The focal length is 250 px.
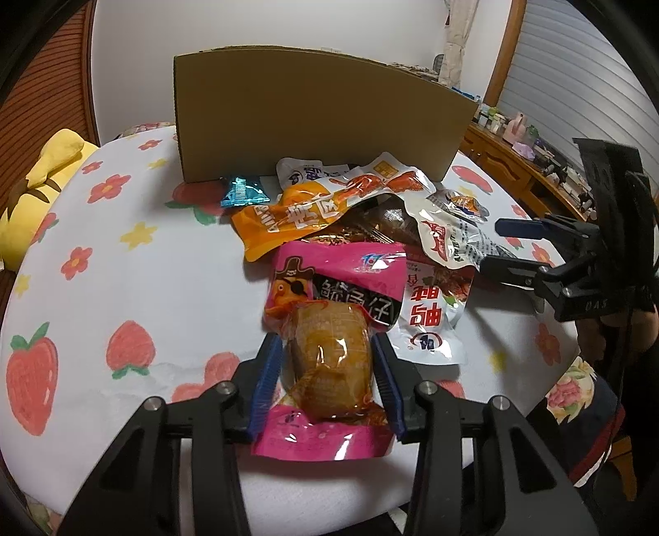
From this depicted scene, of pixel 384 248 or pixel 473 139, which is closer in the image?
pixel 384 248

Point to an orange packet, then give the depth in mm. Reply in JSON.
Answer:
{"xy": [288, 223], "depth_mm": 162}

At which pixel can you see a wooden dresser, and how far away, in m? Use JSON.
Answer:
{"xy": [527, 173], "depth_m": 0.884}

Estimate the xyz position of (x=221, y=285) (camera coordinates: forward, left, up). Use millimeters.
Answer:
(143, 63, -7)

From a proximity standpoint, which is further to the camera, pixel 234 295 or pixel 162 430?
pixel 234 295

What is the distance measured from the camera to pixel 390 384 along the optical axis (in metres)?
0.078

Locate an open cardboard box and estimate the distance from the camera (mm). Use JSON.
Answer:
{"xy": [321, 120], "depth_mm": 191}

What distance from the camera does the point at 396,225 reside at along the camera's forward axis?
17.5 centimetres

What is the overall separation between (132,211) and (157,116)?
2027 millimetres

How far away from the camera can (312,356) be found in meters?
0.092

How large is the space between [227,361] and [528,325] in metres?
0.229

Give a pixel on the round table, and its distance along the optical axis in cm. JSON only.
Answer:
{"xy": [136, 264], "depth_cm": 13.7}

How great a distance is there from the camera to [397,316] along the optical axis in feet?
0.380

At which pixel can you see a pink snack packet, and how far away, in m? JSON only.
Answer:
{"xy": [330, 330], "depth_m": 0.097}

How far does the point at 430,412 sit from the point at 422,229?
4.73 inches

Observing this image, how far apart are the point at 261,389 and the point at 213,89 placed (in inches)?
7.87

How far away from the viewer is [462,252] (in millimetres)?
156

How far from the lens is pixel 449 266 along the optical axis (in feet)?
0.482

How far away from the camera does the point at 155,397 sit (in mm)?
60

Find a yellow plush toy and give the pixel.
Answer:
(37, 194)

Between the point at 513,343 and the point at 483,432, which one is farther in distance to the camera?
the point at 513,343

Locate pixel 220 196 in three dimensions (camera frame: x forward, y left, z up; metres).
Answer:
(0.196, 0.091, 0.065)

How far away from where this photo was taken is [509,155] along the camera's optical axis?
3.124ft
